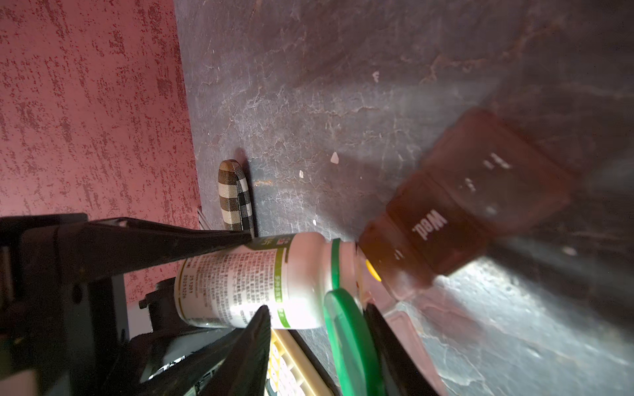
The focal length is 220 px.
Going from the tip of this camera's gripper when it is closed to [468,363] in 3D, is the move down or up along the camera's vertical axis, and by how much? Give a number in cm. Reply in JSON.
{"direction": "down", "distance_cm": 3.5}

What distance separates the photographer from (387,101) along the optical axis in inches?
5.03

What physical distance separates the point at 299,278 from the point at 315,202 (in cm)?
9.4

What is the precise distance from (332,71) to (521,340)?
0.172 meters

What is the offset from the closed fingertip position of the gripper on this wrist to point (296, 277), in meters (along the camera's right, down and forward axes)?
(-0.008, -0.011, 0.018)

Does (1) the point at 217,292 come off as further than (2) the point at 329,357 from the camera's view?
No

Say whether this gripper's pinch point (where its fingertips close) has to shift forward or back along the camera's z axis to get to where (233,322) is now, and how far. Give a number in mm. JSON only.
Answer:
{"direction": "forward", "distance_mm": 27}

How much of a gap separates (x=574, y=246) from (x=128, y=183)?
2.379 feet

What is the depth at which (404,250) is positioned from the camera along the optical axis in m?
0.111

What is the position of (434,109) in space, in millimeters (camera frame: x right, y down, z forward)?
(59, -38, 109)

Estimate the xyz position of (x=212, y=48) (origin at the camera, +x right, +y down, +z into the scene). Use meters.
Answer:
(-0.151, -0.203, 0.335)

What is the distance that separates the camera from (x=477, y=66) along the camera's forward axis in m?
0.094

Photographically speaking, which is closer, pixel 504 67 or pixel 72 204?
pixel 504 67

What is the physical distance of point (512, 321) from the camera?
10.0 cm

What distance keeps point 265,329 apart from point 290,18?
20.6 centimetres

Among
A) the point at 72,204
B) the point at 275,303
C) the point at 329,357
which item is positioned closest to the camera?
the point at 275,303

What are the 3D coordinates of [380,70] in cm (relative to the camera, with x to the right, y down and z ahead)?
(3.8, -6.6, 12.8)

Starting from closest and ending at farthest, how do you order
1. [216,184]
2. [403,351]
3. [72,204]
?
[403,351], [216,184], [72,204]

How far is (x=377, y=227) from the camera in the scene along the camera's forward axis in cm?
12.1

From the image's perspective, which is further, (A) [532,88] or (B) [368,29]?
(B) [368,29]

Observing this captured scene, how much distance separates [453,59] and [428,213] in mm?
65

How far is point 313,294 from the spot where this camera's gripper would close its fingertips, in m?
0.017

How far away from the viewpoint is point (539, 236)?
8.8 cm

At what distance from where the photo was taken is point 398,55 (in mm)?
119

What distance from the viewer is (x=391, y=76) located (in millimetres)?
124

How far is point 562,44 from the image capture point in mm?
75

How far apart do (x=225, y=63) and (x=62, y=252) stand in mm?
291
